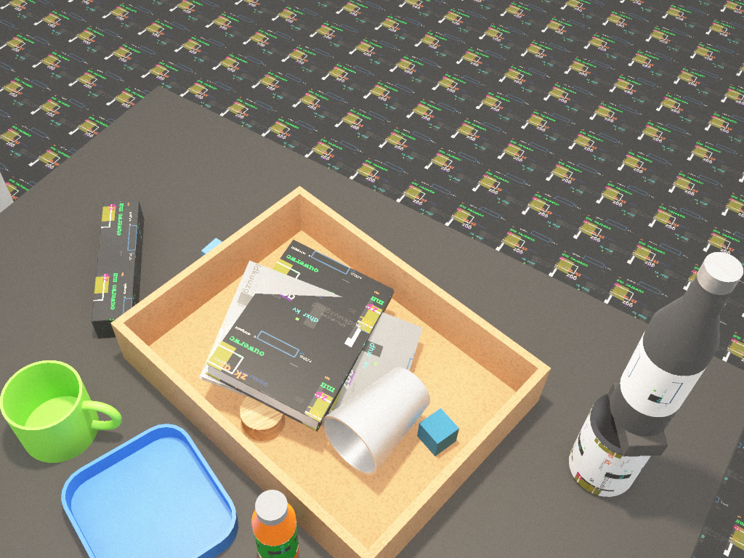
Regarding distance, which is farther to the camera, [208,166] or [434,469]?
[208,166]

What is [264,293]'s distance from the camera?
3.203ft

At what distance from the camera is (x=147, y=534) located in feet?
2.89

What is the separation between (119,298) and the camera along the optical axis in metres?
1.02

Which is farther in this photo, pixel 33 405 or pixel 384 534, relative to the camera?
pixel 33 405

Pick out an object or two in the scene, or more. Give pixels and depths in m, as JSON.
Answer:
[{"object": "bottle", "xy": [675, 350], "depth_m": 0.712}, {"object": "book", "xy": [301, 337], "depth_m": 0.952}]

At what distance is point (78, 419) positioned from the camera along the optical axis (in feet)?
2.95

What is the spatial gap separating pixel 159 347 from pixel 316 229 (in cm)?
25.4

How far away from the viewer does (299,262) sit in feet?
3.32

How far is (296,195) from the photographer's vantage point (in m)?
1.08

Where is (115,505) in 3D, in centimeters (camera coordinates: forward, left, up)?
(89.9, 27.5, -24.3)

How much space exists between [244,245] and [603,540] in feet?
1.78

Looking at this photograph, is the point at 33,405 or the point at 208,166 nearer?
the point at 33,405

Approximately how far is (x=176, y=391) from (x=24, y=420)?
0.18 metres

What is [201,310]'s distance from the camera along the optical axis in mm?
1056

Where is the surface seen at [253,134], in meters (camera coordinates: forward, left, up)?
(1.257, 0.178, 0.216)

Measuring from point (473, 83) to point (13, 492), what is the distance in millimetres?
2164

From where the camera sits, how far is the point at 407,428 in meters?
0.90
